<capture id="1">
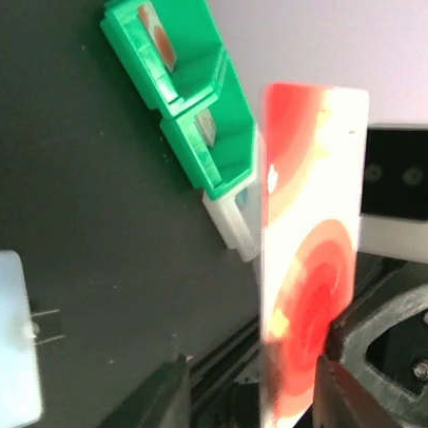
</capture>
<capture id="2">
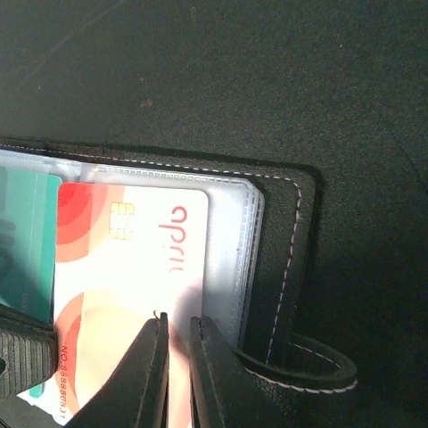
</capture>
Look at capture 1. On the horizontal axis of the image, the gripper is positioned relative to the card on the left.
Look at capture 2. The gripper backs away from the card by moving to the right.
